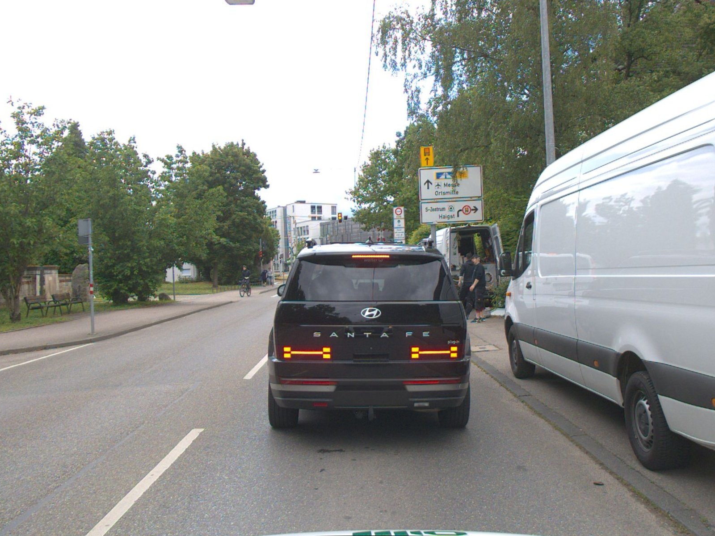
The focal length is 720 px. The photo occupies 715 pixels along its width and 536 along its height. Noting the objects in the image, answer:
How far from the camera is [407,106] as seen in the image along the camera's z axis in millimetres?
23594

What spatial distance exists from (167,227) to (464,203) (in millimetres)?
16125

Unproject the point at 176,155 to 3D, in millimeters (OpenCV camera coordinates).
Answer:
(-8630, -5107, 34609)

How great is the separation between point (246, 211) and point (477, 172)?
3786cm

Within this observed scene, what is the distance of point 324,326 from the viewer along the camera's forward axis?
19.7ft

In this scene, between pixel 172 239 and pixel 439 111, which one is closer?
pixel 439 111

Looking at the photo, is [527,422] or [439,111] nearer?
[527,422]

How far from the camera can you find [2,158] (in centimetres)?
2109

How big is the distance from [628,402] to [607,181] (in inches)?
69.7

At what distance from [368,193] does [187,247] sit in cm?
3101

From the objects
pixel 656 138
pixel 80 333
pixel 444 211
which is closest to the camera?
pixel 656 138

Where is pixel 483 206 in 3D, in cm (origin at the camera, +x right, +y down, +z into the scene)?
(397, -185, 2269)

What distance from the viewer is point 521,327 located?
913cm

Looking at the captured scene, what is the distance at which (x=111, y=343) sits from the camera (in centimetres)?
1764

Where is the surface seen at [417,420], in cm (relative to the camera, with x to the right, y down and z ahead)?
(52, 126, 624)

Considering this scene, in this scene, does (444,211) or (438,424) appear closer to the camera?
(438,424)

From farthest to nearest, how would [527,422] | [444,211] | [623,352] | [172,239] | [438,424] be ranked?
[172,239], [444,211], [527,422], [438,424], [623,352]

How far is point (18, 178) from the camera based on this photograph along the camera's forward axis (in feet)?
69.5

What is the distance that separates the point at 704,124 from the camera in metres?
4.46

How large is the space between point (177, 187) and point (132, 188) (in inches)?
128

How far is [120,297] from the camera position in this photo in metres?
32.9

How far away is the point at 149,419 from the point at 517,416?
147 inches

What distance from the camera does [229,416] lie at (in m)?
7.38
